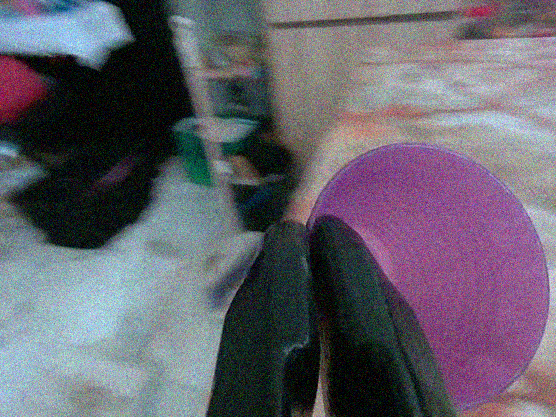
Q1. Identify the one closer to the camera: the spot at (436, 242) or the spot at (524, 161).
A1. spot at (436, 242)

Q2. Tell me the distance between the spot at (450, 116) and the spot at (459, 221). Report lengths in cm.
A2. 40.5

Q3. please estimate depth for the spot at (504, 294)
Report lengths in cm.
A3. 11.2

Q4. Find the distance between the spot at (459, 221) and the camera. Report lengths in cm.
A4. 12.8

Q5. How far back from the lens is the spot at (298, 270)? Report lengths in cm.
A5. 6.8

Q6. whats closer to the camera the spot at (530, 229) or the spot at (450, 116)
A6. spot at (530, 229)

